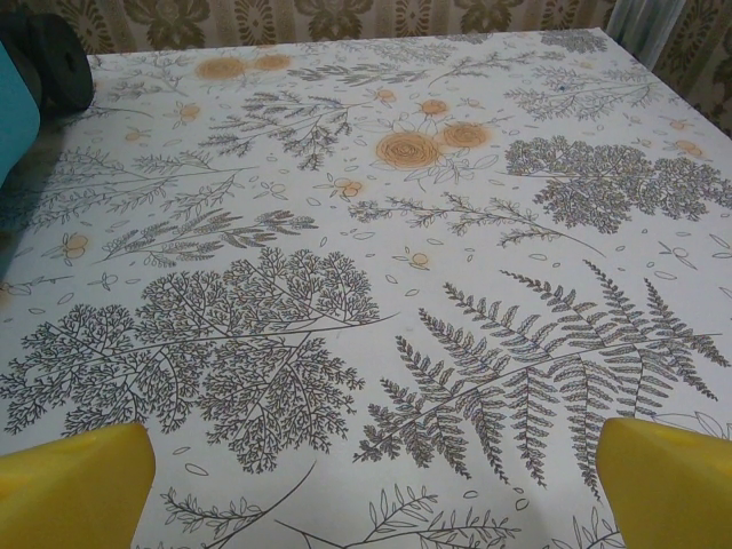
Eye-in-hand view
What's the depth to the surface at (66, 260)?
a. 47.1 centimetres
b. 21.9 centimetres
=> b
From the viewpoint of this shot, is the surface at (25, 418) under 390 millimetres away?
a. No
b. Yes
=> b
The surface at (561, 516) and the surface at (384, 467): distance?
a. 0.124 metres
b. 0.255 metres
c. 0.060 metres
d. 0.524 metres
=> c
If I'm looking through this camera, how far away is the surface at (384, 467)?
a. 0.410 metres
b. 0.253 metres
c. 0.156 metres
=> c
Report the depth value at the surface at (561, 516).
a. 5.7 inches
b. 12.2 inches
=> a
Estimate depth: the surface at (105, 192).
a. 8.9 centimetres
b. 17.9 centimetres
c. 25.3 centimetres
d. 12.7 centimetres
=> c
